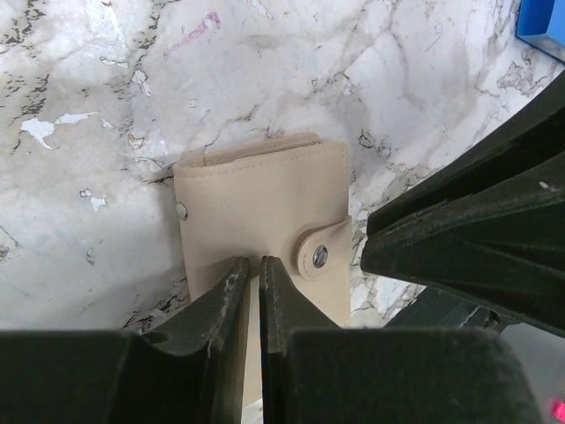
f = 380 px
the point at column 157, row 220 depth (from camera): 13.9 cm
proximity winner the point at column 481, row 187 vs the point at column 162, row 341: The point at column 162, row 341
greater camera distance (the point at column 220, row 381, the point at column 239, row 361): The point at column 239, row 361
